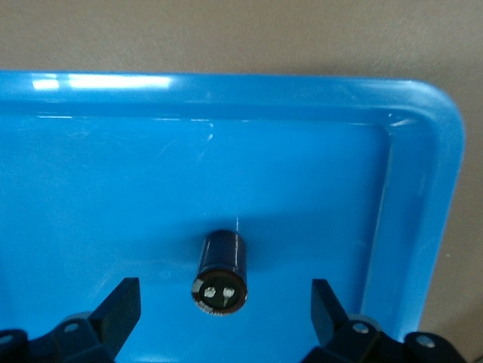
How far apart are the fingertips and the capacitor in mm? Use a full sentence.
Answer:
Right now, the capacitor is 24 millimeters from the gripper tips.
